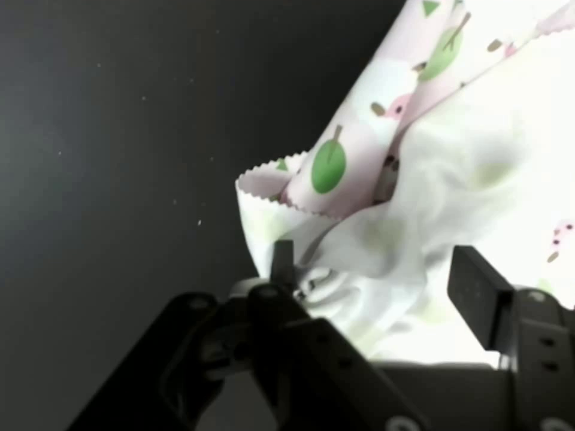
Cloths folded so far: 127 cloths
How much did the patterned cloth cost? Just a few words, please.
Can't tell from the photo
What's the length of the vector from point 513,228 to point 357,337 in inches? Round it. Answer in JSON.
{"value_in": 3}
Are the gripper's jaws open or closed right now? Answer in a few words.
The jaws are open
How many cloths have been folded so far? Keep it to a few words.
127 cloths
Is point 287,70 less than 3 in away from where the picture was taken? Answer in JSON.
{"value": false}
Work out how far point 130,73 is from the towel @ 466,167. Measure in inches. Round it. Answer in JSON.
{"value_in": 5}
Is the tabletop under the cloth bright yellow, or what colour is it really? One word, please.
Black
